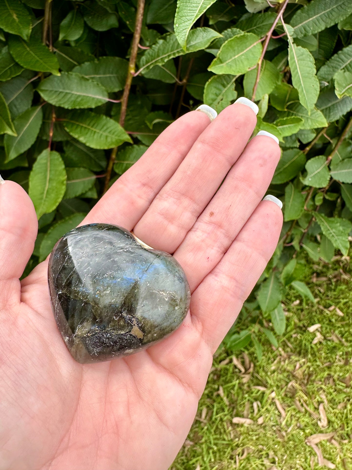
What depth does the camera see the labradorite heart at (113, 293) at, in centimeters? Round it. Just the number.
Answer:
22
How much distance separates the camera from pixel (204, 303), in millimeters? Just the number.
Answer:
236
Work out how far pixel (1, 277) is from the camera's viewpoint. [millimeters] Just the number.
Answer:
214
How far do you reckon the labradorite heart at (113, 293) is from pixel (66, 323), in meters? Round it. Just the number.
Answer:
0.02
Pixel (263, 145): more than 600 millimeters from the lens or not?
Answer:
Nope
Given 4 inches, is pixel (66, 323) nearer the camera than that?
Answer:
Nope
